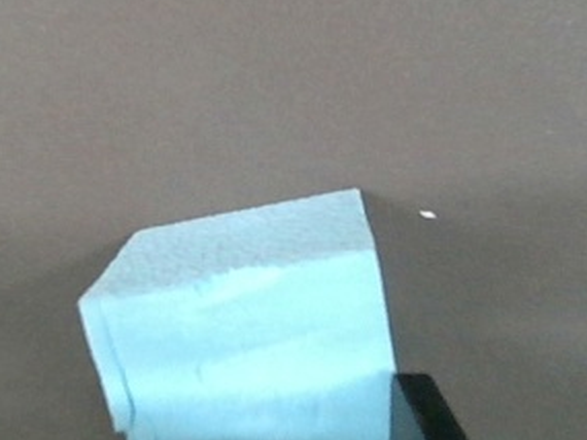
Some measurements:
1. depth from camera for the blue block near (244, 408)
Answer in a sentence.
The camera sees the blue block near (244, 408) at a depth of 15.2 cm.
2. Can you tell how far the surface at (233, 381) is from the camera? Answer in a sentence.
The surface at (233, 381) sits 15.0 cm from the camera.
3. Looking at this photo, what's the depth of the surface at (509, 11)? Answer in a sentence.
The depth of the surface at (509, 11) is 19.7 cm.
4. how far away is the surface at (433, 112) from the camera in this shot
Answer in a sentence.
The estimated depth of the surface at (433, 112) from the camera is 20.2 cm.
